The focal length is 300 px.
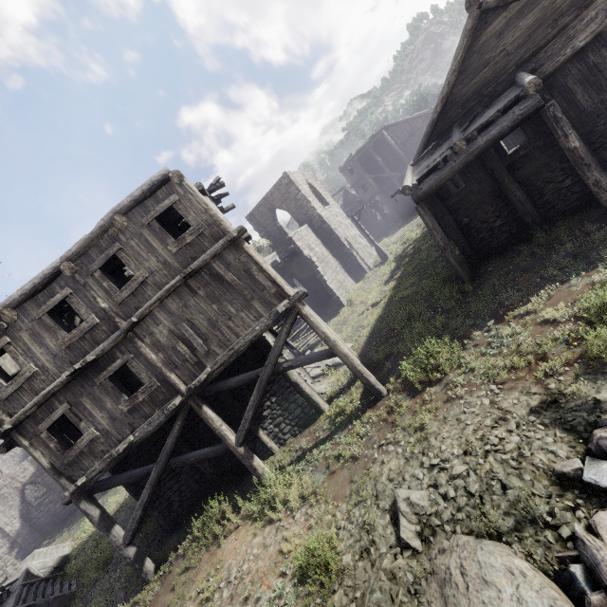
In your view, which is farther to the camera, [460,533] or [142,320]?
[142,320]

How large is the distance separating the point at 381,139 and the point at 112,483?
42010 millimetres

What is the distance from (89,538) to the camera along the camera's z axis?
19.6m

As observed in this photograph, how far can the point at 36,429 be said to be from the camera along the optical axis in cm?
934

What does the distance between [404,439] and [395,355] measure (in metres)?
4.38

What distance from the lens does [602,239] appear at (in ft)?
28.9

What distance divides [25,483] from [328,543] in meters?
40.9

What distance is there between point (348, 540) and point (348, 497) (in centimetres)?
106

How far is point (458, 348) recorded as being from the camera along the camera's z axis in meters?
9.27

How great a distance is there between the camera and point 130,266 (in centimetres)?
958

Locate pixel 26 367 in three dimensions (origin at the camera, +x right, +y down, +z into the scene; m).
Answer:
(-8.58, 1.98, 9.38)

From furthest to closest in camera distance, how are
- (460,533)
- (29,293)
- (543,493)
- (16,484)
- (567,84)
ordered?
1. (16,484)
2. (567,84)
3. (29,293)
4. (460,533)
5. (543,493)

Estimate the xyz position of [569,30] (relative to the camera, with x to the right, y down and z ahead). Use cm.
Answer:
(828, -849, 945)

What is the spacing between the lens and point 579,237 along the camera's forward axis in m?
9.85

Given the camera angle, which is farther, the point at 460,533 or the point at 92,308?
the point at 92,308

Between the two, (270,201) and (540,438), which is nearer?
(540,438)

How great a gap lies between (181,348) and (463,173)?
1282 centimetres

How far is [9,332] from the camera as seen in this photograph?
30.8 ft

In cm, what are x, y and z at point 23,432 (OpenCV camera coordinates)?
(-867, 401, 939)

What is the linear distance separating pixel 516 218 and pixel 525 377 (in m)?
8.44

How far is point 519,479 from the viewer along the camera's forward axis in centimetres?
525

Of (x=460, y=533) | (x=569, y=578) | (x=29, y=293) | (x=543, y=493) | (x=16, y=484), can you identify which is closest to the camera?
(x=569, y=578)

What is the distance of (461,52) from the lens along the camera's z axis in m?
10.6
